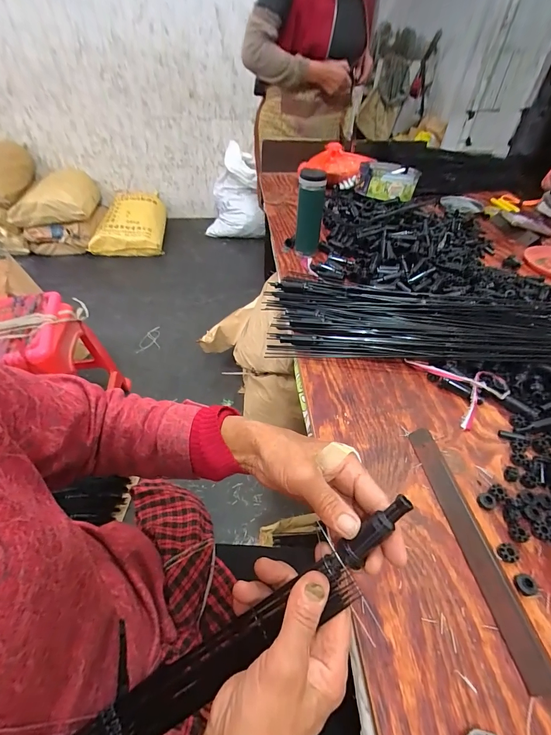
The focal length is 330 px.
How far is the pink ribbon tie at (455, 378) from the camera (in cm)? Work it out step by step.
Edges: (405, 359), (466, 430)
True span ~ 14.8 cm
Span in pixels = sqrt((466 - 405)**2 + (430 - 359)**2) = 94 px
Depth = focal length * true span / span in pixels = 330 * 14.8 / 94 = 52.0 cm
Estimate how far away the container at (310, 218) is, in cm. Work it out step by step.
Edges: (313, 168), (308, 257)
True span ~ 20.3 cm
Span in pixels = sqrt((313 - 308)**2 + (257 - 168)**2) = 89 px
Depth = focal length * true span / span in pixels = 330 * 20.3 / 89 = 75.3 cm
